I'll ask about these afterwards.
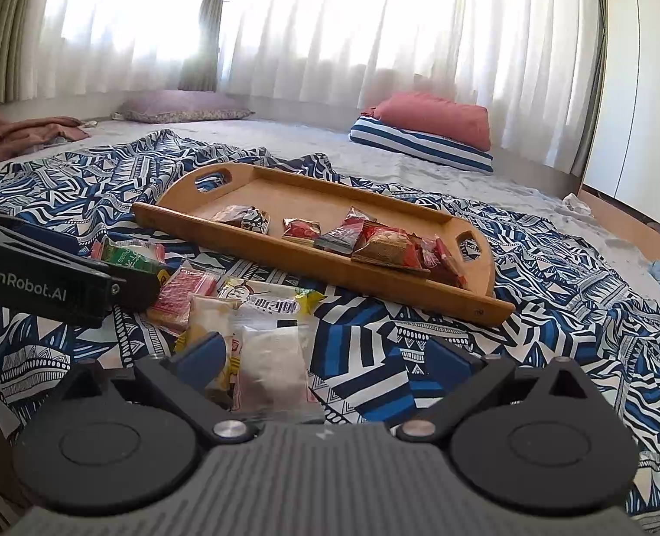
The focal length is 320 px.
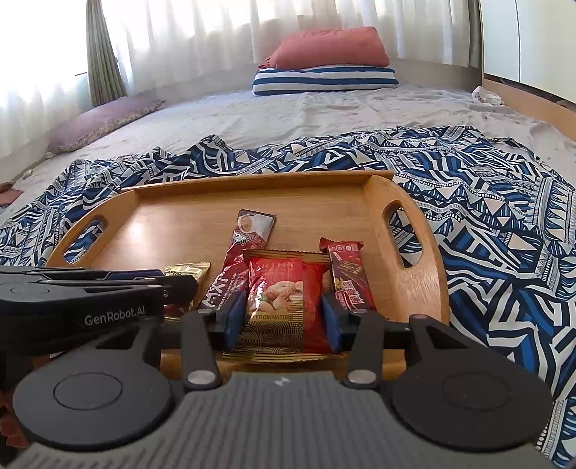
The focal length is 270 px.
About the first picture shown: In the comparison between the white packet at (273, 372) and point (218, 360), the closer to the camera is point (218, 360).
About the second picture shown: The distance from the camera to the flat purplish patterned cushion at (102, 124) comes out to 106.8cm.
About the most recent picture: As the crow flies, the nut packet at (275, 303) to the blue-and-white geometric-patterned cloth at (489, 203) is 29.1cm.
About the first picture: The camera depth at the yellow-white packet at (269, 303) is 20.9cm.
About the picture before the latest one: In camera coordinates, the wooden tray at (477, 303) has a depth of 25.0cm.
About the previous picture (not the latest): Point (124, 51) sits 105.0cm from the camera.
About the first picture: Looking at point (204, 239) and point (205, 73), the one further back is point (205, 73).
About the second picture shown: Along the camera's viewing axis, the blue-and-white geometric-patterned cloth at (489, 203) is 26.7cm out.
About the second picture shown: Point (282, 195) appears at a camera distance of 31.7cm.
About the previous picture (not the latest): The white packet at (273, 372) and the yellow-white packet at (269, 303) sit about 6.6cm from each other.
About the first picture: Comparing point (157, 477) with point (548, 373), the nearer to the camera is point (157, 477).
